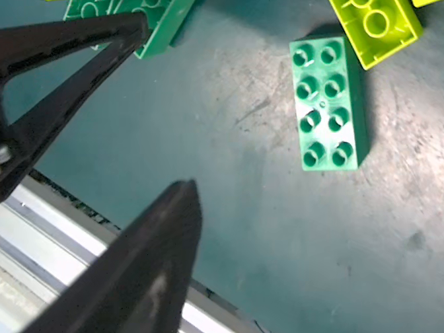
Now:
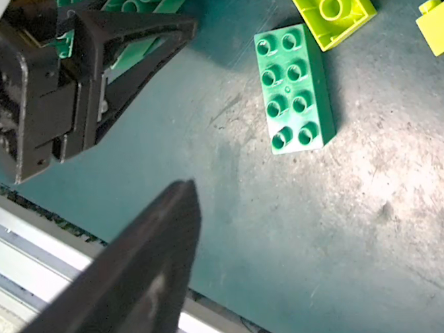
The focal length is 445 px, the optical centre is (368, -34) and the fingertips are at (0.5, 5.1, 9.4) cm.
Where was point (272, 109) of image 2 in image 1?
[305, 124]
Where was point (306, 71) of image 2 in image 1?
[344, 87]
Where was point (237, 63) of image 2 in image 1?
[267, 65]
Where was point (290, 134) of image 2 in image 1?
[322, 151]
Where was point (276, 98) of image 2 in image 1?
[310, 113]
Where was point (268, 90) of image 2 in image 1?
[302, 103]
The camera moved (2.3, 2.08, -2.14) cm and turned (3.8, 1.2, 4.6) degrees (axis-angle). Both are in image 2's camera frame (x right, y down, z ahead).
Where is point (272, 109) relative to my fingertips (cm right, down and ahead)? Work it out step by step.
In image 1: (305, 124)
Lens distortion: small
Corrected for the turn = (305, 124) rotated by (-3.8, -1.2, -4.6) degrees = (308, 164)
Disparity in y = 164 - 109 = 55 px
Pixels from centre = 164 - (-34) = 198 px
Depth = (focal length * move down - pixels from centre * move ahead) / disparity = (445 * 2.08 - 198 * (-2.14)) / 55 = (925.6 - (-423.72)) / 55 = 1349.32 / 55 = 24.5 cm
Right of the camera ~ -5.3 cm
Down from the camera ~ 7.3 cm
From the fingertips = (right, down, depth) - fingertips = (-5.3, 7.3, 24.5) - (0.5, 5.1, 9.4) = (-5.8, 2.2, 15.1) cm
Would closing now pinch that exact spot? no
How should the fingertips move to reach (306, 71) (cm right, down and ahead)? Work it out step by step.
In image 1: (344, 87)
Lens distortion: small
Corrected for the turn = (344, 87) rotated by (-3.8, -1.2, -4.6) degrees = (345, 121)
Disparity in y = 121 - 71 = 50 px
Pixels from centre = 121 - (-34) = 155 px
Depth = (focal length * move down - pixels from centre * move ahead) / disparity = (445 * 2.08 - 155 * (-2.14)) / 50 = (925.6 - (-331.7)) / 50 = 1257.3 / 50 = 25.1 cm
Right of the camera ~ -3.5 cm
Down from the camera ~ 5.5 cm
From the fingertips = (right, down, depth) - fingertips = (-3.5, 5.5, 25.1) - (0.5, 5.1, 9.4) = (-4.0, 0.4, 15.7) cm
Would closing now pinch that exact spot? no
